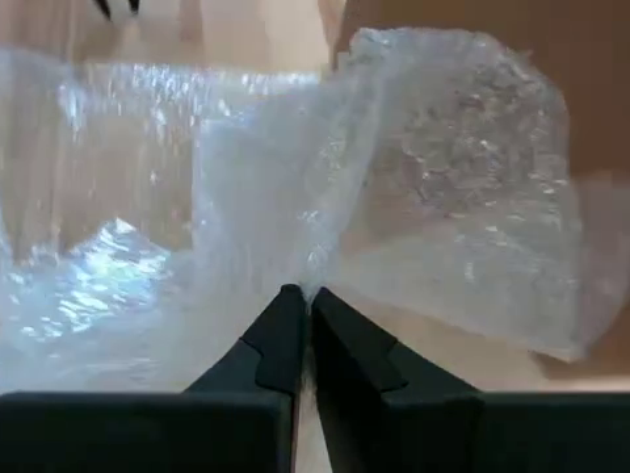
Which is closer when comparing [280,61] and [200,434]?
[200,434]

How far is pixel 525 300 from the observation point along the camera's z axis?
241 millimetres

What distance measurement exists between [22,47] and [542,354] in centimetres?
35.7

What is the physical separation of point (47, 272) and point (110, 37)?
16.0cm

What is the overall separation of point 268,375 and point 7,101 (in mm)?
265

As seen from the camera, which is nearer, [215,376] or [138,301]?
[215,376]

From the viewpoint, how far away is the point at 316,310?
9.0 cm

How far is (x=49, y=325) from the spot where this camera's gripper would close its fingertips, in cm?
15.7

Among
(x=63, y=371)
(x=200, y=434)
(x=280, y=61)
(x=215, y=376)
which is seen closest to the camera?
(x=200, y=434)

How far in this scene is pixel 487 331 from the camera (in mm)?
241

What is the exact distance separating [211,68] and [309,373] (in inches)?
9.17

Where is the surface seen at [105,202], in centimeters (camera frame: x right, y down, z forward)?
(-11.7, -1.9, 22.8)

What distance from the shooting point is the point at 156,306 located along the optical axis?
0.679 feet

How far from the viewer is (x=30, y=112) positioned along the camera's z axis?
0.770 feet

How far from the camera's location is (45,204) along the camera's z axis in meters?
0.219

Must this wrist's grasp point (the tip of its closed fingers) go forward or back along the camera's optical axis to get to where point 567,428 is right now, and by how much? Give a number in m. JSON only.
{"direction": "back", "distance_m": 0.073}

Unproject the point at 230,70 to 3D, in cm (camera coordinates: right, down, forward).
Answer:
(-5.5, -10.7, 27.1)

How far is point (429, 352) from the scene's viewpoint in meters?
0.231

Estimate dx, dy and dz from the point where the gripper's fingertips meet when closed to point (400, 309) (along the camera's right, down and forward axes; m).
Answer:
(0.046, 0.021, 0.126)

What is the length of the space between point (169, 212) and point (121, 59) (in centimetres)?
11.1

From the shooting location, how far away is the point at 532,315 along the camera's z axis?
0.790 ft

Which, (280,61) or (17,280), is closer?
(17,280)

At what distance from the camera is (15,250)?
0.680 feet

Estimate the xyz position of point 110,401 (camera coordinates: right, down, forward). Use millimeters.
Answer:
(-17, 13, 33)

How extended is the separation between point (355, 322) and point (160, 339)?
0.483 feet

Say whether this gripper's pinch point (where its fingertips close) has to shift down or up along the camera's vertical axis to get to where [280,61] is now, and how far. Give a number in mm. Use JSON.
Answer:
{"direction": "up", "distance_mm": 135}

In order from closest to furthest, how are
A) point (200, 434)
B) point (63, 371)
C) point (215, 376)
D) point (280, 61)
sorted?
point (200, 434) → point (215, 376) → point (63, 371) → point (280, 61)
